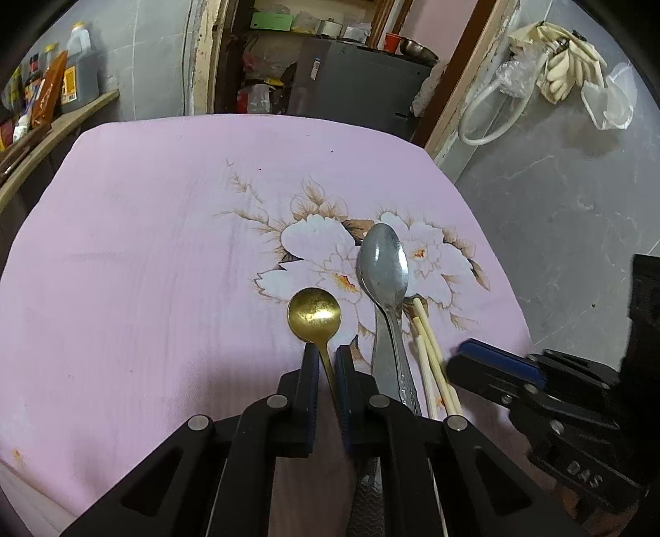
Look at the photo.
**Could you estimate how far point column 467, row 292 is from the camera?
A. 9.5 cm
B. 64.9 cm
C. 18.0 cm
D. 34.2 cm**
C

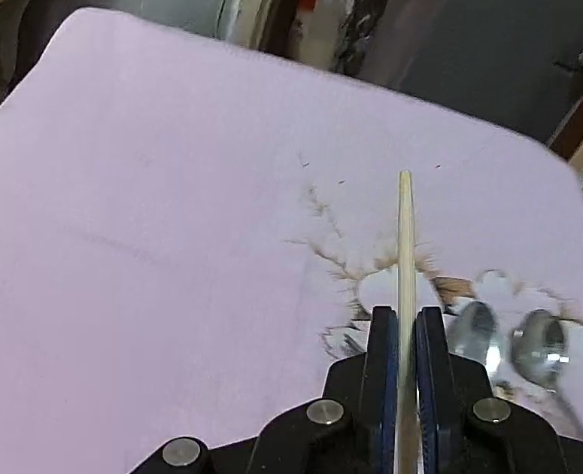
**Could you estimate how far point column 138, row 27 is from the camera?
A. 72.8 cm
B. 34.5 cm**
B

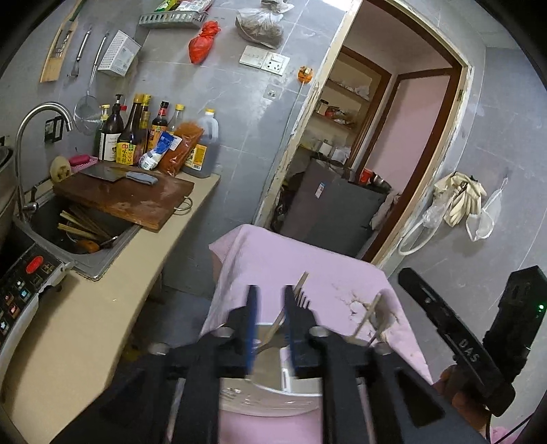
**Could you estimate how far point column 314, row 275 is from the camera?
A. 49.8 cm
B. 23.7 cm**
A

